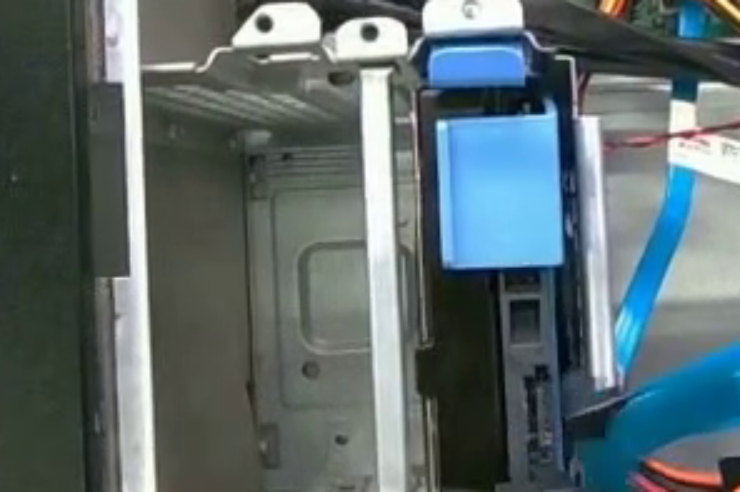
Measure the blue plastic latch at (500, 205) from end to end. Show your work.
Real size ≈ 2.6 cm
Endpoints: (496, 118), (503, 268)
Apparent size = √((503 - 496)² + (268 - 118)²) = 150 px
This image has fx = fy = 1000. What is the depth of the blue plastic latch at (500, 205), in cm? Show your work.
Depth = focal length · real size / apparent size = 1000 · 2.6 / 150 = 17.3 cm
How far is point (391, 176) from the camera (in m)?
0.175
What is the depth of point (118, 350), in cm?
16.1
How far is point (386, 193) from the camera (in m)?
0.175
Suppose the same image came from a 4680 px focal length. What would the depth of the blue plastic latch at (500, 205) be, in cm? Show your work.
Depth = focal length · real size / apparent size = 4680 · 2.6 / 150 = 81.1 cm
